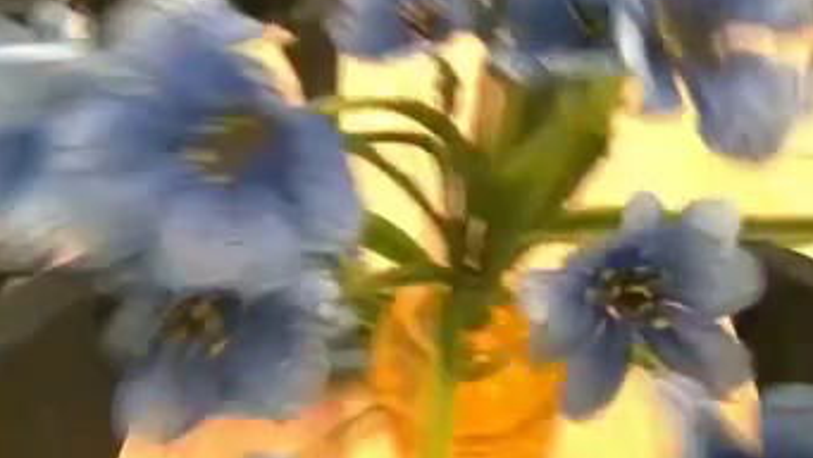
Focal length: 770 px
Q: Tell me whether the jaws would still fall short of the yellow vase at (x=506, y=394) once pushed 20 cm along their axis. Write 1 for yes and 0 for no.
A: 0
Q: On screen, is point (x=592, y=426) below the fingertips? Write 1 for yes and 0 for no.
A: 1.
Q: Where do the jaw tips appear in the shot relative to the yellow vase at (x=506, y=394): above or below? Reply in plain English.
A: The jaw tips appear above the yellow vase at (x=506, y=394) in the shot.
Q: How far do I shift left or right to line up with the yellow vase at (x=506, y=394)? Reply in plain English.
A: The arm's lateral step to align the jaws with the yellow vase at (x=506, y=394) is 0.031 m to the right.
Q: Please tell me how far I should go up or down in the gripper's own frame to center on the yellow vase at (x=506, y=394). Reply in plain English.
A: In the gripper's own frame, the vertical correction needed to align with the yellow vase at (x=506, y=394) is 0.115 m down.
